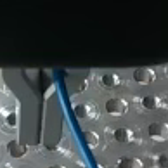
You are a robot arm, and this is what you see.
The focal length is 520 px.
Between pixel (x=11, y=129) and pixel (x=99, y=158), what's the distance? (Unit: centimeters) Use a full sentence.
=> The estimated distance from pixel (x=99, y=158) to pixel (x=11, y=129) is 3.8cm.
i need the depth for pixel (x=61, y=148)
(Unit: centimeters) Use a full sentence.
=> Relative to the camera, pixel (x=61, y=148) sits at a depth of 21.0cm.
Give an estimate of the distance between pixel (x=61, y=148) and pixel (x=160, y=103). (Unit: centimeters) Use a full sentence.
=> Pixel (x=61, y=148) and pixel (x=160, y=103) sit about 4.5cm from each other.
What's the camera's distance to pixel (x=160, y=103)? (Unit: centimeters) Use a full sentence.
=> In this image, the depth of pixel (x=160, y=103) is roughly 22.3cm.
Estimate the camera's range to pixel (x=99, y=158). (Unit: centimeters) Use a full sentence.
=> The depth of pixel (x=99, y=158) is 20.7cm.
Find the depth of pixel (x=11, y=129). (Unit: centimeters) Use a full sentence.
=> As far as I can tell, pixel (x=11, y=129) is 21.5cm from the camera.
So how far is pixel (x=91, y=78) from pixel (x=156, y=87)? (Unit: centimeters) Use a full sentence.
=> As the crow flies, pixel (x=91, y=78) to pixel (x=156, y=87) is 2.7cm.
